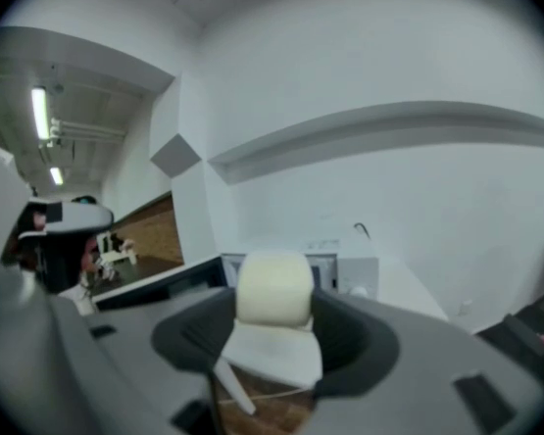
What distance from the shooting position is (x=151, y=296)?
0.250 m

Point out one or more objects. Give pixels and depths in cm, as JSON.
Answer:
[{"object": "white chair", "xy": [273, 288], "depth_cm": 9.3}]

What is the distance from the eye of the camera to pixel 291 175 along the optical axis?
2.554ft

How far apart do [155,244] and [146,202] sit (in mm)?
605

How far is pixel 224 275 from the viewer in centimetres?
43.5

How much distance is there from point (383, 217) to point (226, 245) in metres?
0.879

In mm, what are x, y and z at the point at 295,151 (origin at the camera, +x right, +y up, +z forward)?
(127, 356, 752)

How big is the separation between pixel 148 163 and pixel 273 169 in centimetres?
146.8

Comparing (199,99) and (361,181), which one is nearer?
(361,181)

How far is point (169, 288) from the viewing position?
11.38 inches

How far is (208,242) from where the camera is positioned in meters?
0.845

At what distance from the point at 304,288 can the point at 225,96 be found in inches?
40.88

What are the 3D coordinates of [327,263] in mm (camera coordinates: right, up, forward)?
(121, -99, 301)

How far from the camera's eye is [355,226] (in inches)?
19.46

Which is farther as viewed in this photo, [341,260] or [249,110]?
[249,110]

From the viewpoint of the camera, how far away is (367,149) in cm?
60.0

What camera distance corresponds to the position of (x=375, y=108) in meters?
0.453

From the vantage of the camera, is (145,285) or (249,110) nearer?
(145,285)
